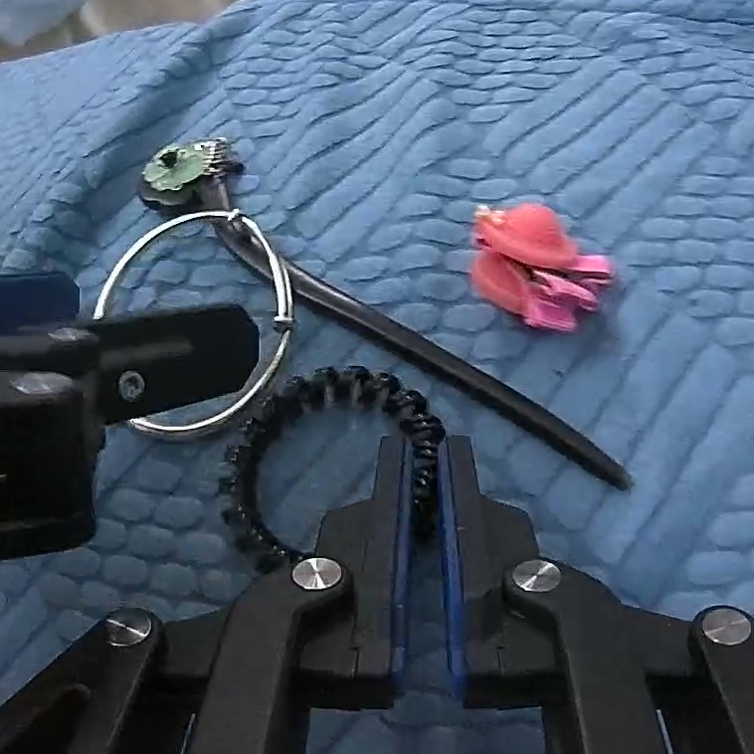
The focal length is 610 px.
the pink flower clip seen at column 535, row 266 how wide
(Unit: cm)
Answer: about 3.5 centimeters
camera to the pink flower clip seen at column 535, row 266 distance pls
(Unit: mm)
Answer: about 141 millimeters
